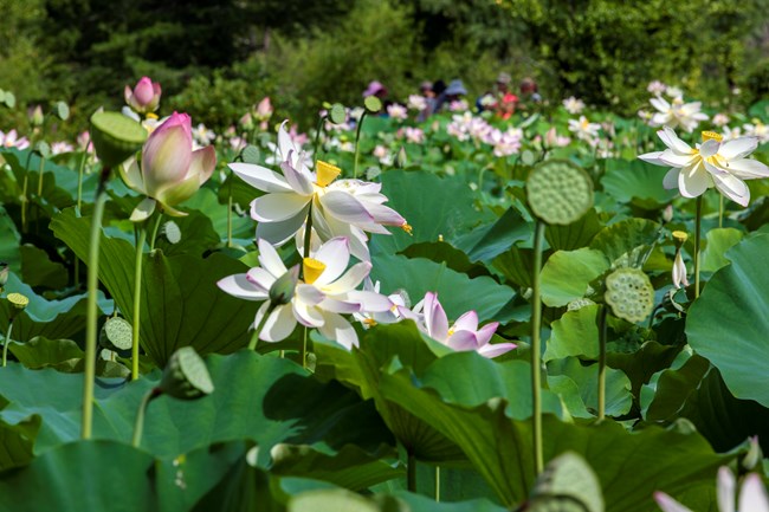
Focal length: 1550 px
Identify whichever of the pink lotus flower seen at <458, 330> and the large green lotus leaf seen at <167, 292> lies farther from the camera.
In this photo, of the pink lotus flower seen at <458, 330> and the large green lotus leaf seen at <167, 292>, the more distant one is the large green lotus leaf.

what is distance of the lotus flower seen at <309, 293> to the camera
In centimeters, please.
Along the camera's viewing axis, the lotus flower seen at <309, 293> is 197.5 cm out.

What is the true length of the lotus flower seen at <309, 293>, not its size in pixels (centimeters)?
The longest side of the lotus flower seen at <309, 293> is approximately 22.5 cm.

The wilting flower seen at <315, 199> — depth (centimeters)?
The wilting flower seen at <315, 199> lies at roughly 225.9 cm from the camera.

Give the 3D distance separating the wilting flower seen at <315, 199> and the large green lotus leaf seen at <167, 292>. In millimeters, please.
Between the wilting flower seen at <315, 199> and the large green lotus leaf seen at <167, 292>, the distance is 355 mm.

